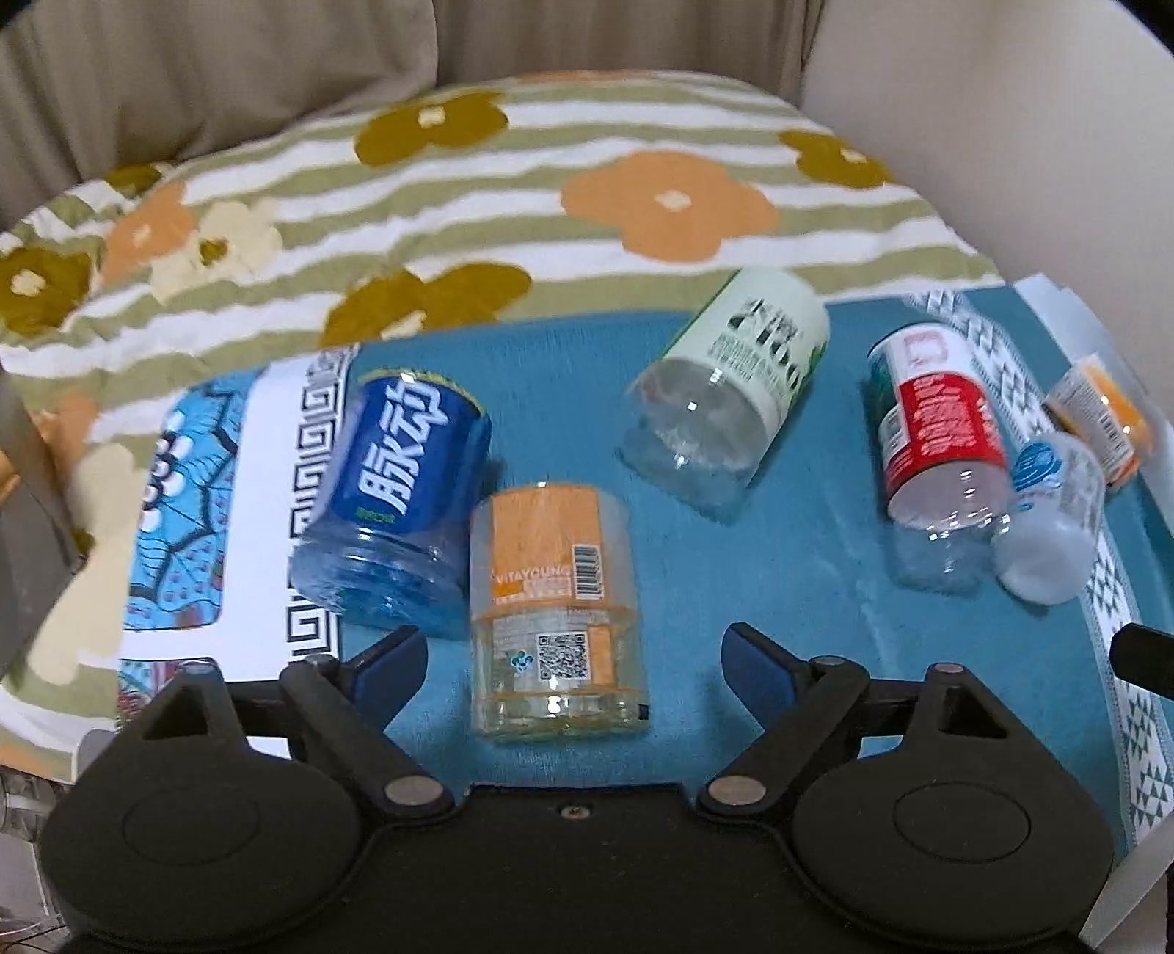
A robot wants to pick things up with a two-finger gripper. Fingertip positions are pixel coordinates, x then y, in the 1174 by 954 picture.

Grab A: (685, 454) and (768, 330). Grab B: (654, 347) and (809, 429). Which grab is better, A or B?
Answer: B

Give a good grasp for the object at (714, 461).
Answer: [[665, 336], [812, 421]]

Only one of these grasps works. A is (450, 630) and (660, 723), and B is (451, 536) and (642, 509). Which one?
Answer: A

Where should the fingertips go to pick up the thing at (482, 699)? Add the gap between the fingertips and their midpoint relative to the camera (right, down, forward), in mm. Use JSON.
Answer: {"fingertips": [[451, 649], [657, 583]], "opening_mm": 77, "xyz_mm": [-7, 38, 189]}

